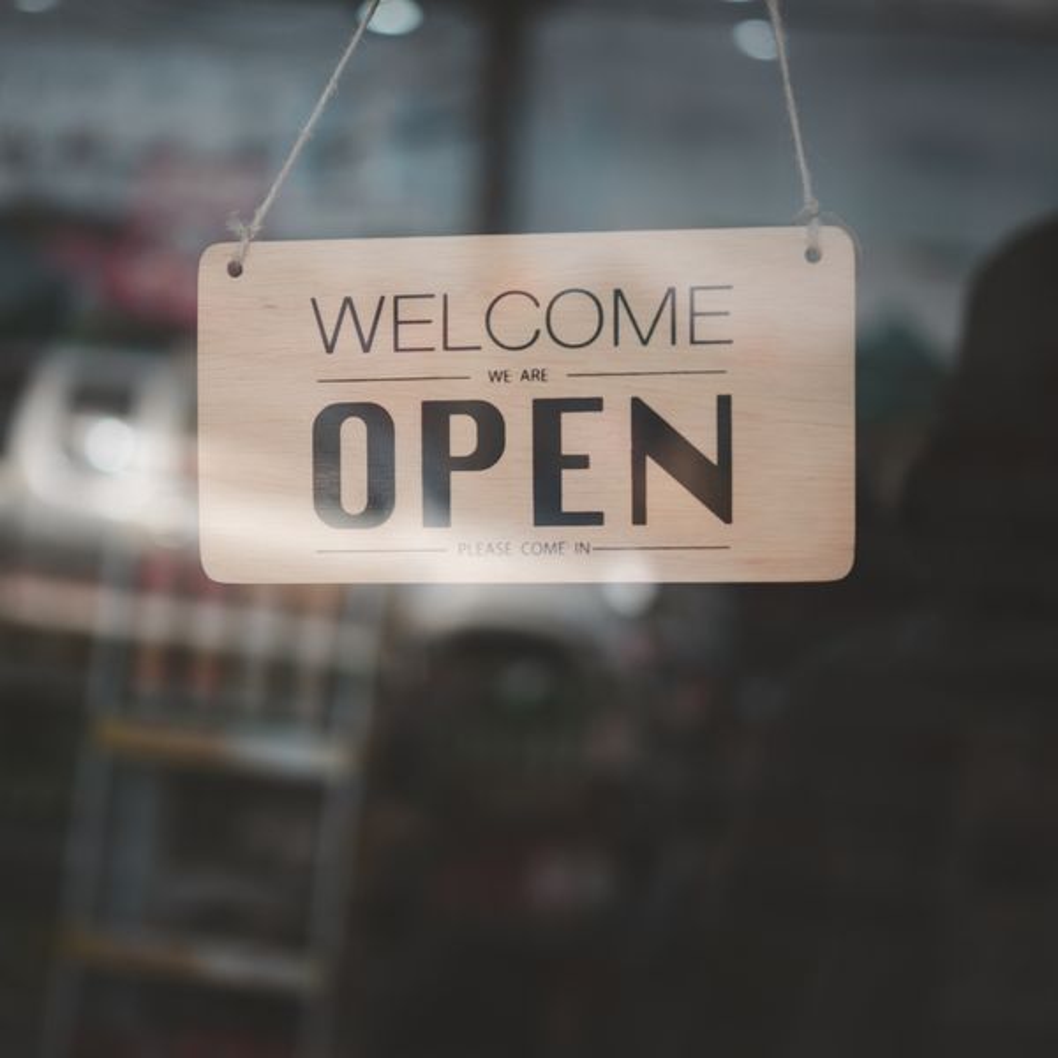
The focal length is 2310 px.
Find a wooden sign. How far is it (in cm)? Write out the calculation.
Pixel: (528, 408)
Edges: (200, 413), (850, 402)
Span in pixels = sqrt((850 - 200)^2 + (413 - 402)^2) = 650 px
True span: about 28.0 cm
Distance = focal length * true span / span in pixels = 2310 * 28.0 / 650 = 99.5 cm
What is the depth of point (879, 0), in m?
1.445
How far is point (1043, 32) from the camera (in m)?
1.483
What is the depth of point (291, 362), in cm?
100.1
